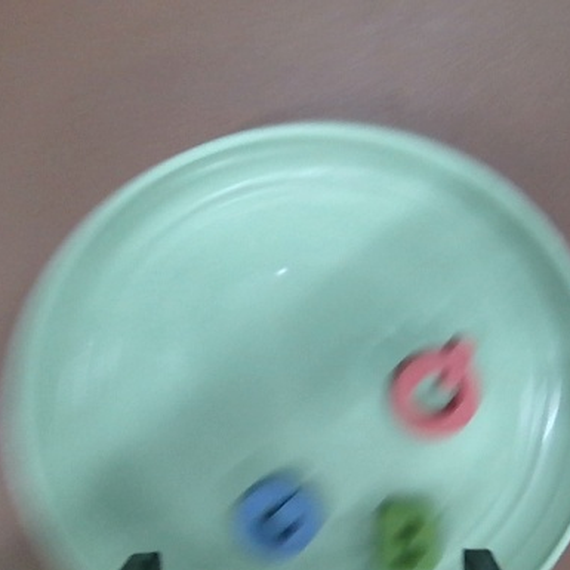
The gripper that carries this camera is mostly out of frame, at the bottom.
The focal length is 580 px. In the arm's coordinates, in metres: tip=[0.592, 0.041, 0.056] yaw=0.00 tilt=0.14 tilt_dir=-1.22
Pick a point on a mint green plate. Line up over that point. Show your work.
Mint green plate: at (213, 336)
Going straight down, the gripper lands at: (312, 475)
Gap right in the image ≈ -0.034 m
Gap up in the image ≈ 0.056 m
Image right, in the arm's axes = (cos(yaw), sin(yaw)) = (cos(0.00), sin(0.00)) = (1.000, 0.000)
Image up, in the arm's axes = (-sin(yaw), cos(yaw)) = (0.000, 1.000)
Move = gap right * image right + gap up * image up = -0.034 * (1.000, 0.000) + 0.056 * (0.000, 1.000) = (-0.034, 0.056) m
Goal = tip + move = (0.592, 0.041) + (-0.034, 0.056) = (0.558, 0.097) m
Distance to move = sqrt((-0.034)^2 + 0.056^2) = 0.066 m
Lined up already (within 0.02 m)? 0.066 >= 0.02, so no
